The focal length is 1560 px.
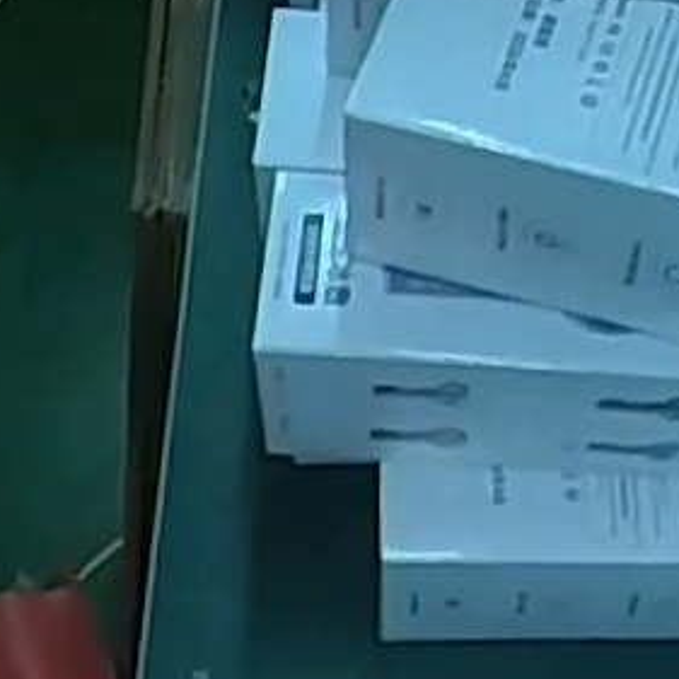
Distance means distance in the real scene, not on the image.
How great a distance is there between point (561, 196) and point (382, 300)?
0.254 feet

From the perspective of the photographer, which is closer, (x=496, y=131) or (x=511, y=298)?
(x=496, y=131)

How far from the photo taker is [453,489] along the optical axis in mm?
533

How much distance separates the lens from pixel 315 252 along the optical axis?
1.667 ft

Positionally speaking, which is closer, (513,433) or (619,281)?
(619,281)

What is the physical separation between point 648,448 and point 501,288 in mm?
80

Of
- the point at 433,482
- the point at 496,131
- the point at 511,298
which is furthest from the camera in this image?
the point at 433,482

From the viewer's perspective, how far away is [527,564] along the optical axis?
525mm

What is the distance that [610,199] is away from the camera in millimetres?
435

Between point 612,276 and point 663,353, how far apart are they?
3.3 cm

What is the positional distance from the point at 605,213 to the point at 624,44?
0.051 meters

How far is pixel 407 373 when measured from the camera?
490 mm

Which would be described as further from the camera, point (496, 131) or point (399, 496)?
point (399, 496)

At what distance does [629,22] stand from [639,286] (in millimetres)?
76

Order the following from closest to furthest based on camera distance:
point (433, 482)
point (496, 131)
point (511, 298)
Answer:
point (496, 131), point (511, 298), point (433, 482)

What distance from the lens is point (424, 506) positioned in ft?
1.755

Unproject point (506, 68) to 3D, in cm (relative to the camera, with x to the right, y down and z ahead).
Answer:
(4.8, -7.7, 45.1)

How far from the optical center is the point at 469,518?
533 millimetres

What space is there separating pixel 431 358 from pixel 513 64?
0.093 meters

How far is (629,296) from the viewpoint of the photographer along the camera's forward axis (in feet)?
1.529

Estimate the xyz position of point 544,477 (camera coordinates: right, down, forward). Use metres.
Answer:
(0.070, 0.047, 0.534)

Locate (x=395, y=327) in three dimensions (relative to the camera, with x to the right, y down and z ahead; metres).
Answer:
(0.017, -0.004, 0.487)

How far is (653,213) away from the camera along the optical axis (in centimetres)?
43.5
